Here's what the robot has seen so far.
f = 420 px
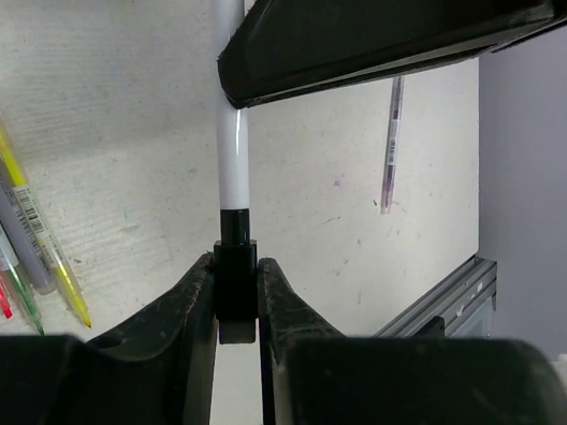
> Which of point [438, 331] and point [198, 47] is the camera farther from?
point [438, 331]
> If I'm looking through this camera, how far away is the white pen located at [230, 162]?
~12.4 centimeters
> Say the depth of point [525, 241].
~68.3 centimeters
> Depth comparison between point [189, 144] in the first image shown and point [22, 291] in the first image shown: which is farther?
point [189, 144] in the first image shown
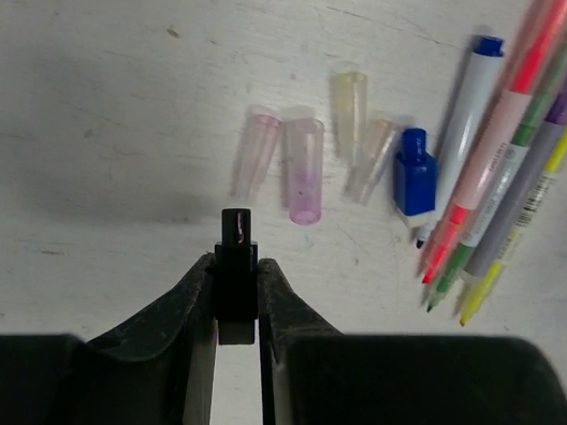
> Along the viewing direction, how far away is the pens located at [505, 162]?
~17.2 centimeters
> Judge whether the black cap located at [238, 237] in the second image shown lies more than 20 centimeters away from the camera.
no
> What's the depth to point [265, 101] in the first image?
~12.2 centimeters
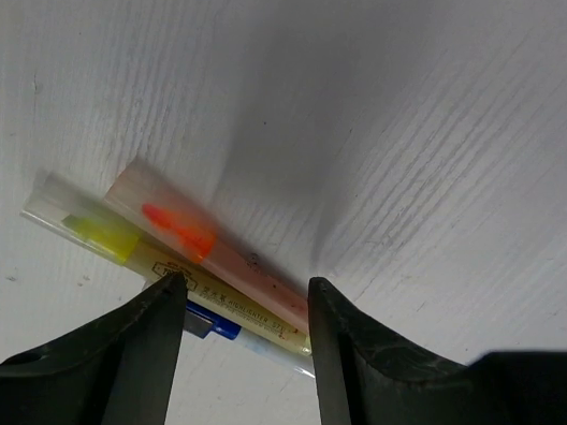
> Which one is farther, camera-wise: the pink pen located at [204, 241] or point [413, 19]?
the pink pen located at [204, 241]
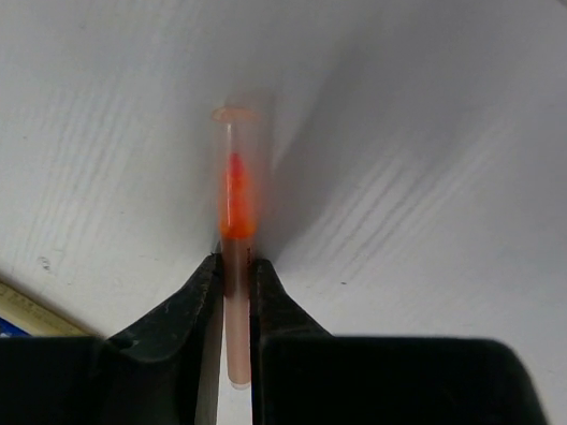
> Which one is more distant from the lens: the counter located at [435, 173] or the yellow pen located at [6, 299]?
the yellow pen
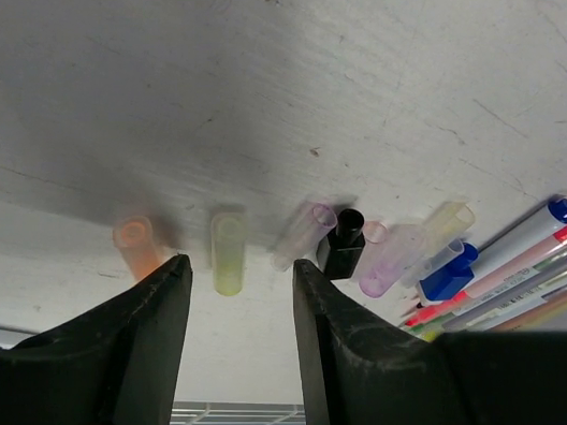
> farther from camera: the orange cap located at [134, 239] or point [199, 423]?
point [199, 423]
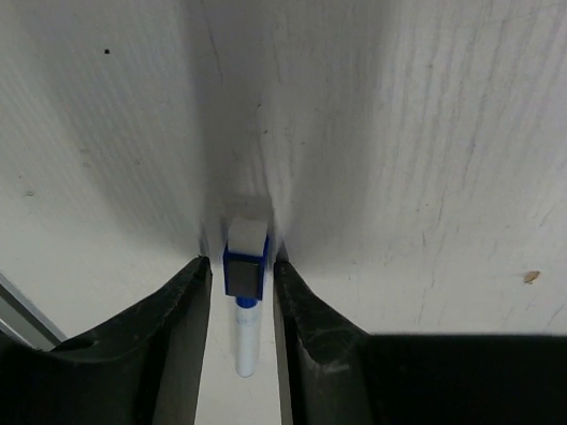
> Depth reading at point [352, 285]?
~15.1 centimeters
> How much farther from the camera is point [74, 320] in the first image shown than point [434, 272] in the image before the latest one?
5.4 centimeters
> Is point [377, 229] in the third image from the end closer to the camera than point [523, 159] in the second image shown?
yes
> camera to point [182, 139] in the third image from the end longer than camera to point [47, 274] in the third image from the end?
no
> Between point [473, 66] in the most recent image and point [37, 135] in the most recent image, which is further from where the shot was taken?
point [37, 135] in the most recent image
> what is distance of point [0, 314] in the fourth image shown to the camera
~15.3 centimeters
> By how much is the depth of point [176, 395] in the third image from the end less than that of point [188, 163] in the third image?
8.4 centimeters
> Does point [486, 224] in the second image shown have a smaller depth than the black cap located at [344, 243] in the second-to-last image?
no
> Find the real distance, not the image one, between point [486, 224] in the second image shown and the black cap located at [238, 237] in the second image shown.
~11.9 centimeters
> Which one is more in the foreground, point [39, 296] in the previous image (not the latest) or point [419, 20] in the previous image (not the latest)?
point [419, 20] in the previous image (not the latest)
